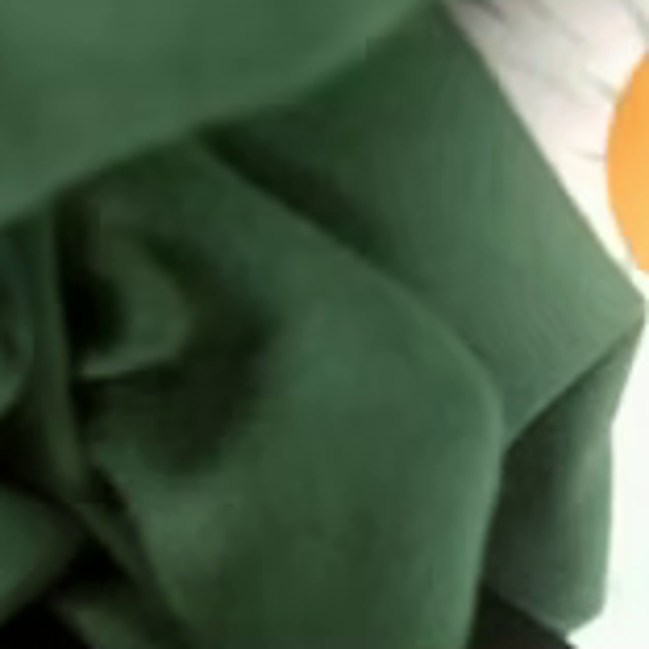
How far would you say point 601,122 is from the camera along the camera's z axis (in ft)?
0.42

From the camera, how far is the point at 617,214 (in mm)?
129

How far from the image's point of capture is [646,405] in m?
0.14

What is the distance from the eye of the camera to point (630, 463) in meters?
0.14

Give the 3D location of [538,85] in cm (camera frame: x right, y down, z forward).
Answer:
(2.8, -3.1, 12.9)

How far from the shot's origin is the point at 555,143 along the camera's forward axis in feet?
0.43

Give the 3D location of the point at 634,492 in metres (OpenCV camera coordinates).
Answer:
(0.046, 0.025, 0.146)

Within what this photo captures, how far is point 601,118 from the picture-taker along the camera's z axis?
12.7 centimetres

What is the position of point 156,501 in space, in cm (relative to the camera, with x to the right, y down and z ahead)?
(-2.0, 2.1, 11.2)

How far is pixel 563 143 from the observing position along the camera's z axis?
130mm

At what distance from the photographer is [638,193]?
127mm

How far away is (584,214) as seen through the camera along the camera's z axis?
0.430ft
